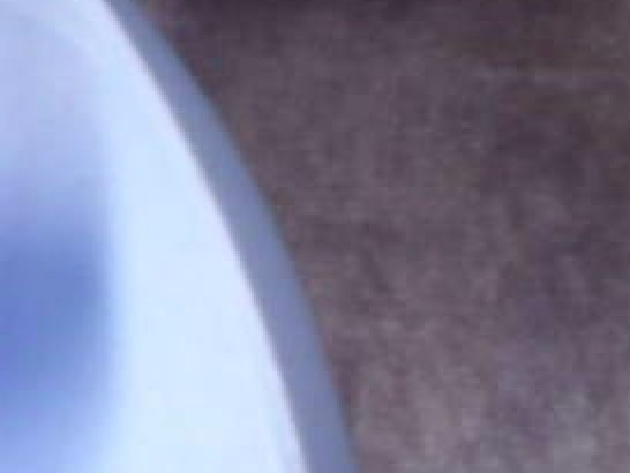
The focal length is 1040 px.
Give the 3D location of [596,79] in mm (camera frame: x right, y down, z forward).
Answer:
(55, -31, 207)

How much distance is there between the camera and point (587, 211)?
0.674 feet

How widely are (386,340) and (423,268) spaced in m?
0.019

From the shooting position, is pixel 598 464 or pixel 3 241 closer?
pixel 3 241

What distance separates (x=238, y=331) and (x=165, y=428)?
2.28 inches

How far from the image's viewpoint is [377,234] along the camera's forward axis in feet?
0.780

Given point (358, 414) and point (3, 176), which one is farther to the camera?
point (358, 414)

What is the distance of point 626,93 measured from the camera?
20.3 cm

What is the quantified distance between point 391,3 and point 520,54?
1.47 inches

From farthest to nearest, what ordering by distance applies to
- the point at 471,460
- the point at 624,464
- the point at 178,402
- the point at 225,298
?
the point at 471,460 → the point at 624,464 → the point at 178,402 → the point at 225,298

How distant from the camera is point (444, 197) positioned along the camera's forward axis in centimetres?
22.7

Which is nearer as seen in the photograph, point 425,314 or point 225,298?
point 225,298

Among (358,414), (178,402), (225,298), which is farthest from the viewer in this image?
(358,414)

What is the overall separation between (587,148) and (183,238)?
0.103m

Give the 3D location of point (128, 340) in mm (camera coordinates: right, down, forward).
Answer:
(-27, 15, 150)

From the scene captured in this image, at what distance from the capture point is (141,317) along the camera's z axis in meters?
0.146

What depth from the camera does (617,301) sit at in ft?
0.653

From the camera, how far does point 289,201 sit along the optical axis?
10.08 inches

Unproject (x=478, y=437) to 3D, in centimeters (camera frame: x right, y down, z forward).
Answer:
(3.4, 4.2, 21.5)

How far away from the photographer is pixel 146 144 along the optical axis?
13.6 centimetres

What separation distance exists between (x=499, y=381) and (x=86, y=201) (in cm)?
10.1

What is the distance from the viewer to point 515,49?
0.220 m

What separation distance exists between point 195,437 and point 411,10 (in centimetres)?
13.1
